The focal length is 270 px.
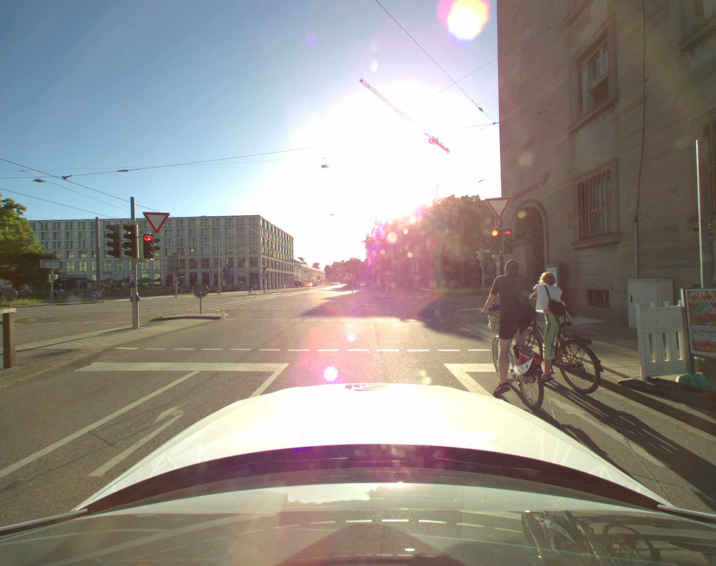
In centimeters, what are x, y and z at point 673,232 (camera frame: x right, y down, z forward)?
(748, -116, 646)

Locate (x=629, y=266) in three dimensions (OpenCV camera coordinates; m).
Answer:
(7.51, -0.41, 7.55)

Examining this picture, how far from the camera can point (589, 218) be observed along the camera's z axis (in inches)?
344

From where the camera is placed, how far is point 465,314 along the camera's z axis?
12.2 m

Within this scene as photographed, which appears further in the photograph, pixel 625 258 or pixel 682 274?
pixel 625 258

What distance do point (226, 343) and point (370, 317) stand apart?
6.31m

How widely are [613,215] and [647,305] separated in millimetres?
5948

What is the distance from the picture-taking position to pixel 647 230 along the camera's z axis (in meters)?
7.07

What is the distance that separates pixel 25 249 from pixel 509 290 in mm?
60201

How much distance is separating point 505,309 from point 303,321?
873 centimetres

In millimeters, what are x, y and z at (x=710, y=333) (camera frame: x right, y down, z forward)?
(4487, 658, 3457)

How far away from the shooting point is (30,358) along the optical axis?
18.3 feet

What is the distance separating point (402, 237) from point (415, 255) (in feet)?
20.9

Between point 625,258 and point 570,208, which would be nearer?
point 625,258

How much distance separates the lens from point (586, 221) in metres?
9.06

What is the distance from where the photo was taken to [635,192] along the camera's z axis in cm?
734

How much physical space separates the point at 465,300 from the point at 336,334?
1481 centimetres

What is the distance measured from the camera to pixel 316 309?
1605 cm

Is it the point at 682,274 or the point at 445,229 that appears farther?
the point at 445,229

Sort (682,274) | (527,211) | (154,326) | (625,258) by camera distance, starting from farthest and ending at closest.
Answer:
1. (527,211)
2. (154,326)
3. (625,258)
4. (682,274)

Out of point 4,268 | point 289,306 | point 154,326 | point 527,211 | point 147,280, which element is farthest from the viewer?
point 147,280

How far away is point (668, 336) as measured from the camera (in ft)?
12.1

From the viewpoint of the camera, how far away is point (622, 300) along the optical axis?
25.5ft
